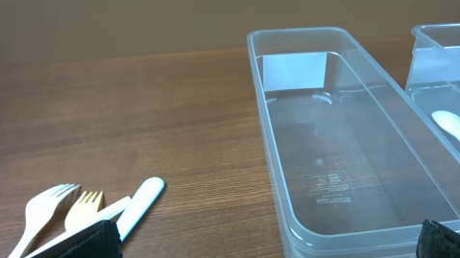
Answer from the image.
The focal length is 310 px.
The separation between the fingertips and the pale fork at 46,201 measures 0.288 m.
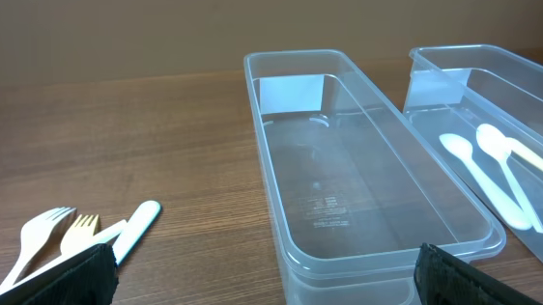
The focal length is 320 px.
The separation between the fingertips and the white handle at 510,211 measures 0.318 m.
